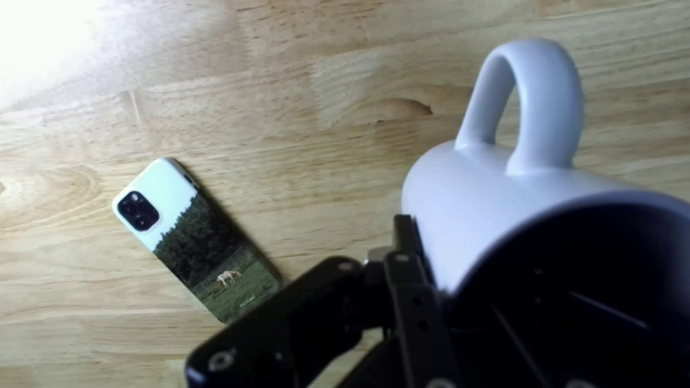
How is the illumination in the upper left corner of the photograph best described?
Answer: The upper left corner is overexposed by a bright glare.
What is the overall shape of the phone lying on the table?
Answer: Rectangular with rounded corners
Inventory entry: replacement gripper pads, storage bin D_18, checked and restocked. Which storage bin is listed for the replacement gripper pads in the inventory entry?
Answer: The replacement gripper pads are listed in storage bin D_18.
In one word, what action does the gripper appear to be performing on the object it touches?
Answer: Grasping
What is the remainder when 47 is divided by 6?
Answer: The remainder is 5
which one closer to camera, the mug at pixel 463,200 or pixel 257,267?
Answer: mug at pixel 463,200
